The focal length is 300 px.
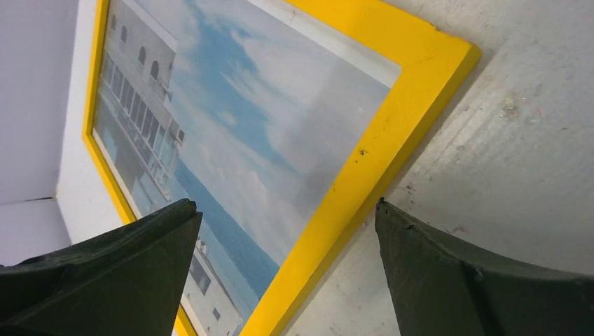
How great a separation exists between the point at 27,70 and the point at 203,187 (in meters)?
0.525

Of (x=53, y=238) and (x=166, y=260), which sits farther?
(x=53, y=238)

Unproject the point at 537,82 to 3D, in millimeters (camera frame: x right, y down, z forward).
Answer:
(95, -35, 117)

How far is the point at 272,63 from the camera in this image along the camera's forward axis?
0.682 feet

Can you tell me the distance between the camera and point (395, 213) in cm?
11.9

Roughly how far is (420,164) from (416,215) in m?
0.026

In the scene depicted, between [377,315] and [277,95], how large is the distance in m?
0.150

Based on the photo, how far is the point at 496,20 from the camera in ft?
0.406

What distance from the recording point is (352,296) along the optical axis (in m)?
0.183

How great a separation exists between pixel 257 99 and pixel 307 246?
109mm

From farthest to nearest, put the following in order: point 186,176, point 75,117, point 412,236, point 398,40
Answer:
1. point 75,117
2. point 186,176
3. point 398,40
4. point 412,236

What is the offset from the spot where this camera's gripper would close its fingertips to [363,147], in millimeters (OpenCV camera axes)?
(41, -30, 11)

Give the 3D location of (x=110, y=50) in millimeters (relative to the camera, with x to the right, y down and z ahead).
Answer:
(-247, -163, 400)

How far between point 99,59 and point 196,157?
288mm

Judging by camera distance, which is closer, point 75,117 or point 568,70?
point 568,70

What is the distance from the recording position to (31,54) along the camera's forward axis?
0.534 metres

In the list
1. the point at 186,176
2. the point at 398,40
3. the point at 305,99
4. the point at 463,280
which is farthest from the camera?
the point at 186,176

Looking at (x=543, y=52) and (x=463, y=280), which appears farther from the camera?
(x=543, y=52)

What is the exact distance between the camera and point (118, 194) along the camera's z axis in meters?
0.411

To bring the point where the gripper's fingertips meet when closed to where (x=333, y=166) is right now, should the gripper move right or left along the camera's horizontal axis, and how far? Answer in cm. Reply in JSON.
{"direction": "right", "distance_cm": 2.8}

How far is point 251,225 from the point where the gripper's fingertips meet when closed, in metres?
0.093

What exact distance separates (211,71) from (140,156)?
175 mm

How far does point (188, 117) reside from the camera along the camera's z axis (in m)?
0.282

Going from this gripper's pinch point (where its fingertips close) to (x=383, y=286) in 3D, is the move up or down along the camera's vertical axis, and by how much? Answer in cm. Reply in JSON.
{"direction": "down", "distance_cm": 4.7}

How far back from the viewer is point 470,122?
0.133 m

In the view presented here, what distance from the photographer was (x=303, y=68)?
19.1cm

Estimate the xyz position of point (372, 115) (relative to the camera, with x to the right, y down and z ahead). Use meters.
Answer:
(0.042, -0.031, 0.163)
